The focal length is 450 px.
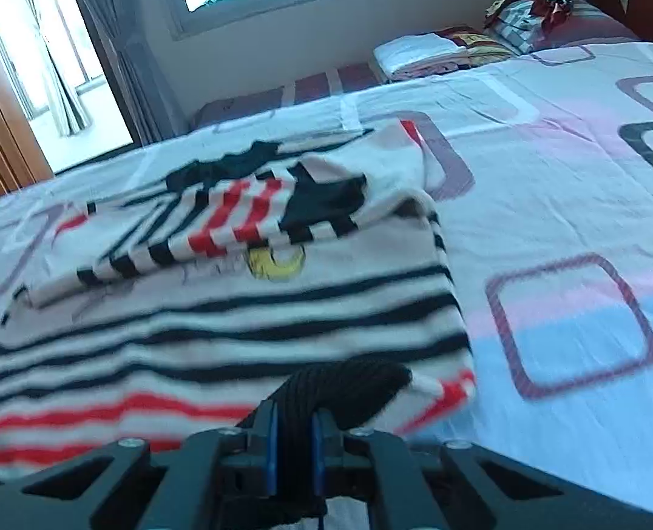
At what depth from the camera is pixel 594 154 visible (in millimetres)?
413

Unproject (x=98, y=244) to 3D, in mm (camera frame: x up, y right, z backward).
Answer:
(27, -256, -467)

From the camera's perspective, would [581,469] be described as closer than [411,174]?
Yes

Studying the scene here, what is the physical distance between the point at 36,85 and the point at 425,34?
10.803 ft

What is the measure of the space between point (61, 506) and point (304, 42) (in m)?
2.171

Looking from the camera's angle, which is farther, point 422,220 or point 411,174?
point 411,174

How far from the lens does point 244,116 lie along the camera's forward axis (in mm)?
1769

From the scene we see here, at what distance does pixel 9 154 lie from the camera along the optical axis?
77.46 inches

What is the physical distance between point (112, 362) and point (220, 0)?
2.032 m

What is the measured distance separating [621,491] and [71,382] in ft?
1.226

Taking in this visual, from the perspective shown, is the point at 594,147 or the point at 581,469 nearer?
the point at 581,469

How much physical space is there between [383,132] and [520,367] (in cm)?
33.1

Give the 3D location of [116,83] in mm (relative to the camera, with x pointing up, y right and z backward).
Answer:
(888, -978, -1877)

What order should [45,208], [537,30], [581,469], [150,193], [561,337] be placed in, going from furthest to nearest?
[537,30], [45,208], [150,193], [561,337], [581,469]

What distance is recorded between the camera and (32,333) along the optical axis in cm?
37.4

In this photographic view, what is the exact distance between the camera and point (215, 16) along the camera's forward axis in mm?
1846

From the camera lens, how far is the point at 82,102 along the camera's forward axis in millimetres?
3242

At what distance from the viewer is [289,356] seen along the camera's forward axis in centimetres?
28.7

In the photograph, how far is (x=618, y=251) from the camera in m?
0.299

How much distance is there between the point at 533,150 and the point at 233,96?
1858 millimetres

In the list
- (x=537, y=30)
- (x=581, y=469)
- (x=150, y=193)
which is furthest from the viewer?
(x=537, y=30)

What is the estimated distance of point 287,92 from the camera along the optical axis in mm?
1902

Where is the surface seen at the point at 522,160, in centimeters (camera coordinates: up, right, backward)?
(11.0, 20.1, -42.9)
